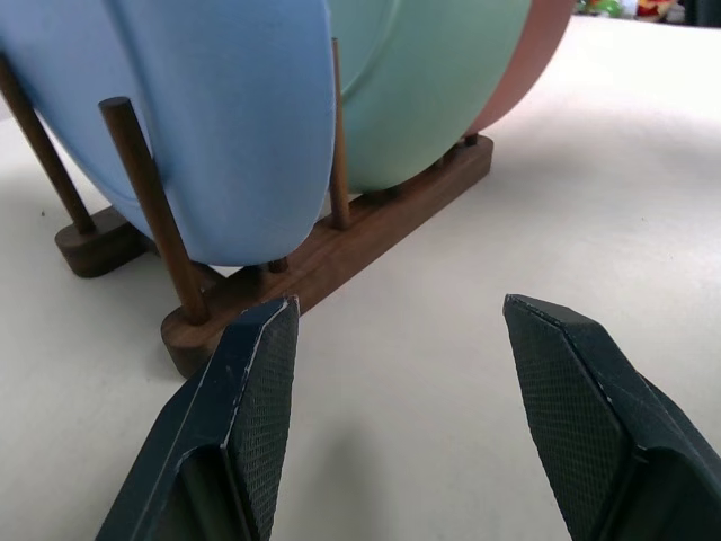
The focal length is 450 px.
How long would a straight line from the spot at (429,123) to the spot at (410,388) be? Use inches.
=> Best guess: 4in.
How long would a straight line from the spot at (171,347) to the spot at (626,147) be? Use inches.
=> Best guess: 12in.
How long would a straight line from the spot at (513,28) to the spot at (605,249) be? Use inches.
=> Best guess: 4in.
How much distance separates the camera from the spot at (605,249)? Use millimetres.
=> Roughly 213mm from the viewpoint.
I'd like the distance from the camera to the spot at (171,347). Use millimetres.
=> Looks like 156mm.
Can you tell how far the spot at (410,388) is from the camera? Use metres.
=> Depth: 0.15m.
